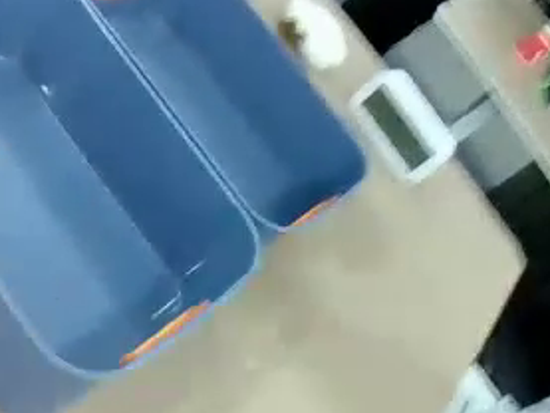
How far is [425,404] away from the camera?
0.680m

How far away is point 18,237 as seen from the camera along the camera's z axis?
47.6 cm

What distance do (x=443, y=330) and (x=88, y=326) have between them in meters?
0.438

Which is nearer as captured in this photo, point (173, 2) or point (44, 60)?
point (44, 60)

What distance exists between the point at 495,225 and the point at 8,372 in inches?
31.81

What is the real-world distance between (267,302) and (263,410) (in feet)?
0.340

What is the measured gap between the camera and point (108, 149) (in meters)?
0.541

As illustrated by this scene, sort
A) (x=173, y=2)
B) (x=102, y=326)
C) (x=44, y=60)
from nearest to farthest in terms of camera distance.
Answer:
(x=102, y=326), (x=44, y=60), (x=173, y=2)

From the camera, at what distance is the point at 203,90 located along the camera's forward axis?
705 millimetres

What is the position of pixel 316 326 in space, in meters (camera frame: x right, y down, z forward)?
(0.037, 0.107, 0.638)

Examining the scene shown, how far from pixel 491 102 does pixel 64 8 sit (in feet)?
5.085

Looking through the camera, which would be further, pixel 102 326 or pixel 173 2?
pixel 173 2

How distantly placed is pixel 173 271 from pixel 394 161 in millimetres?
431

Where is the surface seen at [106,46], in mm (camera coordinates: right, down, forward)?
(-124, -117, 510)

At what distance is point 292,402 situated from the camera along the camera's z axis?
567 millimetres

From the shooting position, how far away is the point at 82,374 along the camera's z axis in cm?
34.5

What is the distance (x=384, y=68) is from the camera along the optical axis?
1049mm

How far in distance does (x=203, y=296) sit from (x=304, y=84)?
25.2cm

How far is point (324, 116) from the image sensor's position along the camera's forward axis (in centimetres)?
67.0

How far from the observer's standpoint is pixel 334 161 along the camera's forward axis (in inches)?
26.72

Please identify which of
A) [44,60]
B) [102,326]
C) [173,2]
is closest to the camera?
[102,326]

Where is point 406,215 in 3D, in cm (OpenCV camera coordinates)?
(15.6, 1.0, 85.2)
